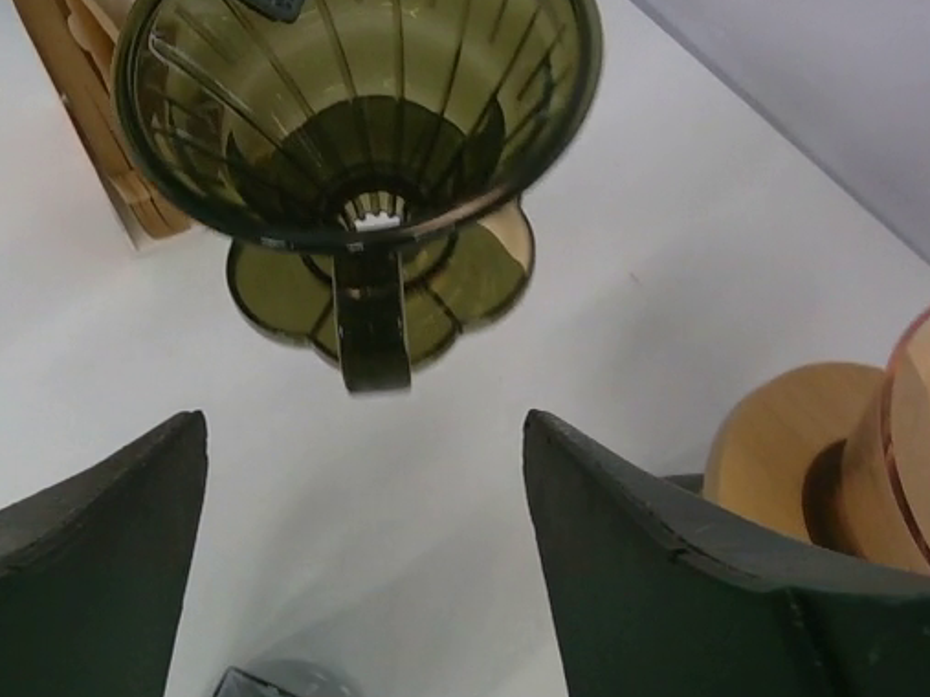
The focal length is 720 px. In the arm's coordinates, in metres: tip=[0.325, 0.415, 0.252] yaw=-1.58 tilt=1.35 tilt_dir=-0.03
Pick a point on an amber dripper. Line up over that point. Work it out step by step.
Amber dripper: pixel (914, 435)
Going straight down, the gripper lands at: (324, 587)
Offset right in the picture ≈ 0.141 m
Offset up in the picture ≈ 0.008 m
Picture right, in the arm's axes = (cos(yaw), sin(yaw)) = (cos(-1.58), sin(-1.58)) = (-0.009, -1.000)
Picture up, in the arm's axes = (-sin(yaw), cos(yaw)) = (1.000, -0.009)
Move = offset right * picture right + offset up * picture up = 0.141 * (-0.009, -1.000) + 0.008 * (1.000, -0.009) = (0.007, -0.141) m
Goal = tip + move = (0.325, 0.415) + (0.007, -0.141) = (0.332, 0.274) m
Distance to move = sqrt(0.007^2 + (-0.141)^2) = 0.141 m
Lined up to begin with (within 0.02 m)? 0.141 >= 0.02, so no
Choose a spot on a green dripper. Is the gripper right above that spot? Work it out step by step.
Green dripper: pixel (360, 68)
Going straight down, the gripper lands at: (324, 587)
Offset right in the picture ≈ -0.001 m
Offset up in the picture ≈ 0.105 m
Picture right, in the arm's axes = (cos(yaw), sin(yaw)) = (cos(-1.58), sin(-1.58)) = (-0.009, -1.000)
Picture up, in the arm's axes = (-sin(yaw), cos(yaw)) = (1.000, -0.009)
Move = offset right * picture right + offset up * picture up = -0.001 * (-0.009, -1.000) + 0.105 * (1.000, -0.009) = (0.105, 0.000) m
Goal = tip + move = (0.325, 0.415) + (0.105, 0.000) = (0.430, 0.415) m
Distance to move = sqrt(0.105^2 + 0.000^2) = 0.105 m
Lined up (within 0.02 m)? 0.105 >= 0.02, so no
